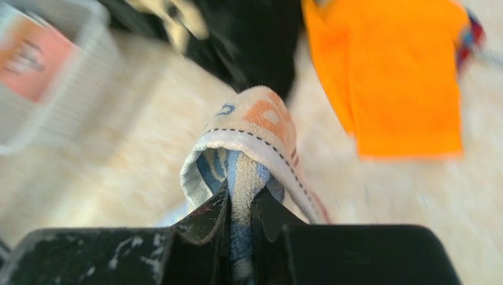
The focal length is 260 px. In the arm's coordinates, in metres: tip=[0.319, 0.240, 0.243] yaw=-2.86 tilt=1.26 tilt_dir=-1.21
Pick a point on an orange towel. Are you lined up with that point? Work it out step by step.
Orange towel: pixel (385, 43)
Going straight down, the gripper lands at: (244, 179)
Error right in the image ≈ 0.155 m
Error up in the image ≈ 0.220 m
Image right, in the arm's axes = (cos(yaw), sin(yaw)) = (cos(-2.86), sin(-2.86)) = (-0.961, -0.278)
Image up, in the arm's axes = (-sin(yaw), cos(yaw)) = (0.278, -0.961)
Move = error right * image right + error up * image up = 0.155 * (-0.961, -0.278) + 0.220 * (0.278, -0.961) = (-0.088, -0.255) m
Goal = tip + move = (0.319, 0.240) + (-0.088, -0.255) = (0.231, -0.015) m
Distance to move = sqrt((-0.088)^2 + (-0.255)^2) = 0.270 m
Lined up (within 0.02 m)? 0.270 >= 0.02, so no
